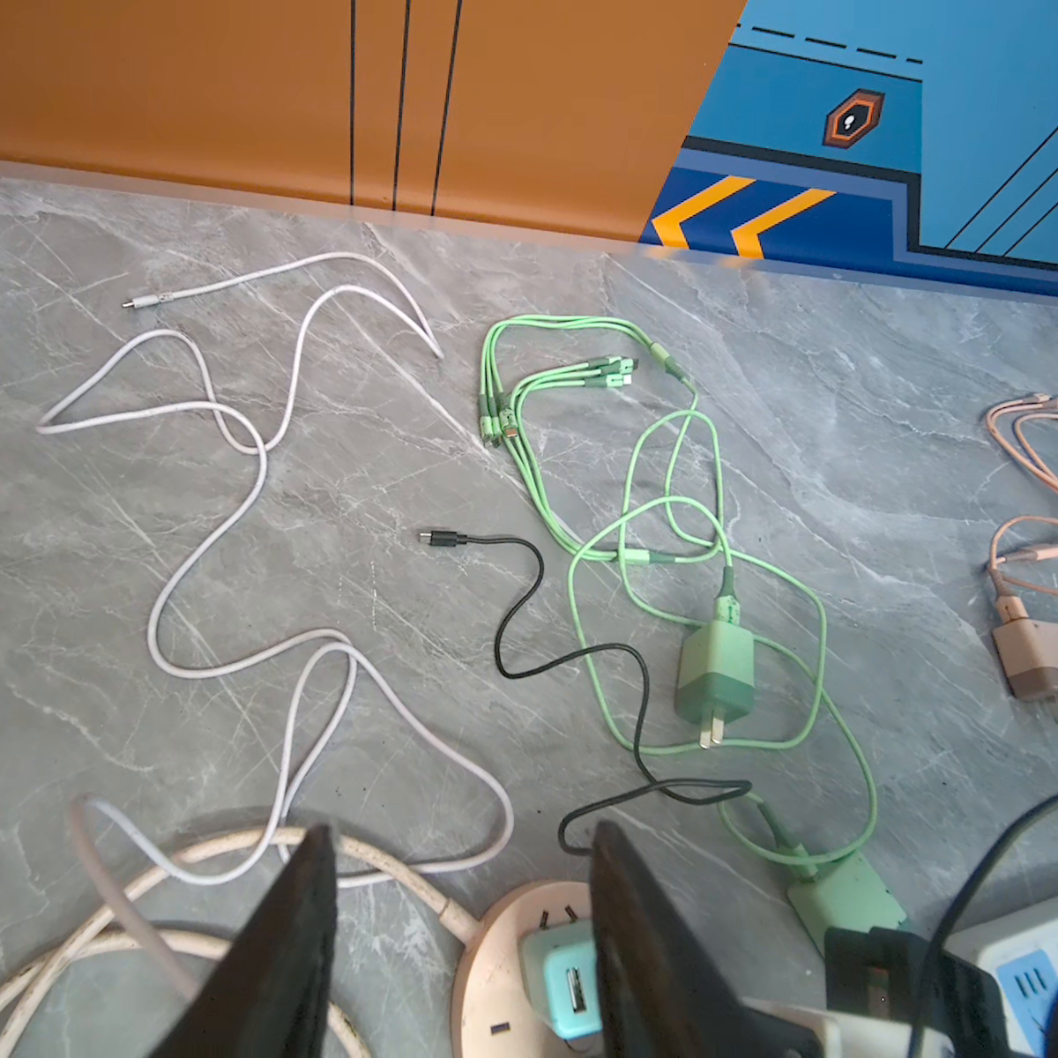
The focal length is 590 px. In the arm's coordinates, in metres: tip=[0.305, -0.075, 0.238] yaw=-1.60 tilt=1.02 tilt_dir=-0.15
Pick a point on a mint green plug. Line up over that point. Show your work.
Mint green plug: pixel (713, 667)
Where the gripper would land: (382, 880)
Gap right in the picture ≈ 0.169 m
Gap up in the picture ≈ 0.093 m
Picture right, in the arm's axes = (cos(yaw), sin(yaw)) = (cos(-1.60), sin(-1.60)) = (-0.029, -1.000)
Picture up, in the arm's axes = (-sin(yaw), cos(yaw)) = (1.000, -0.029)
Move = gap right · picture right + gap up · picture up = 0.169 · (-0.029, -1.000) + 0.093 · (1.000, -0.029) = (0.088, -0.172) m
Target = tip + move = (0.305, -0.075) + (0.088, -0.172) = (0.393, -0.247) m
Length of the move = √(0.088² + (-0.172)²) = 0.193 m
Lined up before moving (within 0.02 m)? 0.193 ≥ 0.02, so no
